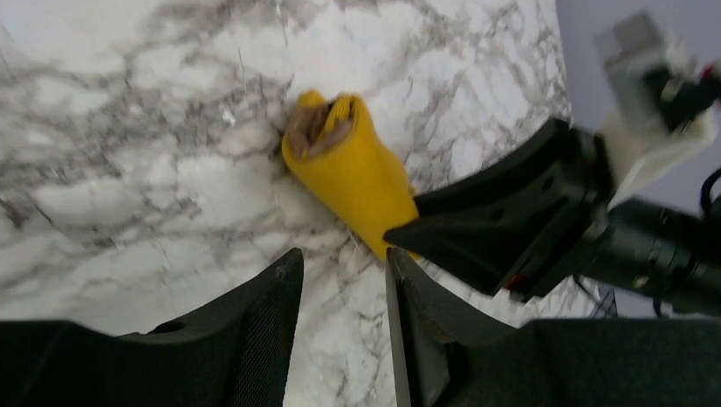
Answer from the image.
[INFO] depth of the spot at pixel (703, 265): 19.0 cm.
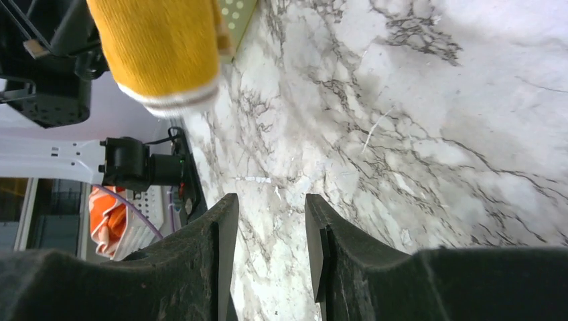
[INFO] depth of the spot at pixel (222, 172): 45.1 cm.
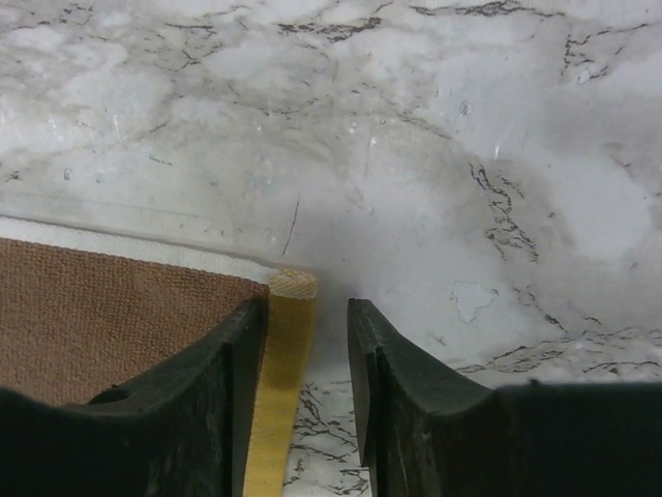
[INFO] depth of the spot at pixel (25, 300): 14.4 cm.
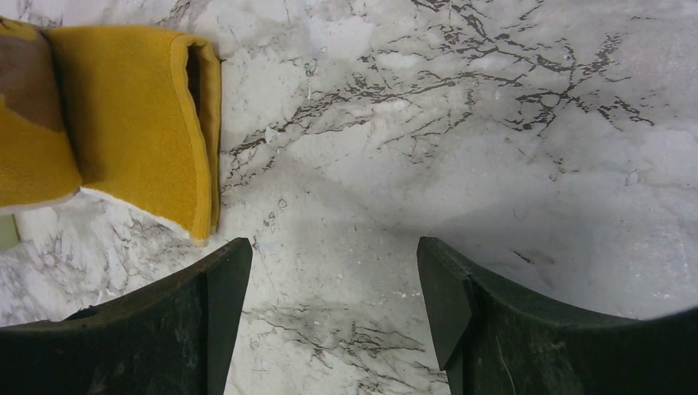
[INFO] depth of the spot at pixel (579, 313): 6.9 cm.
